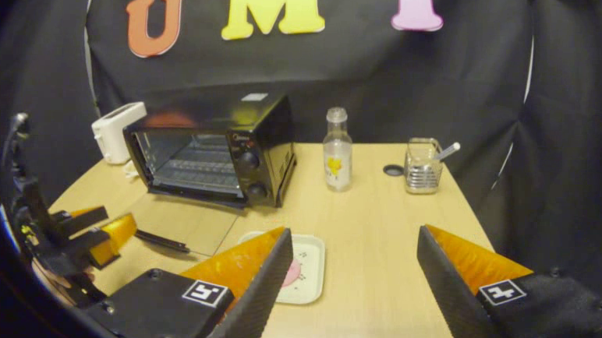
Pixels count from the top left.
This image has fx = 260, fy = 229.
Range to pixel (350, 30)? 64.2 cm.
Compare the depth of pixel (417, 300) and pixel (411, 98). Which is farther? Pixel (411, 98).
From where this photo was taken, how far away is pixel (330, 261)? 38.5 cm.
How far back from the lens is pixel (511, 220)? 71.7 cm.
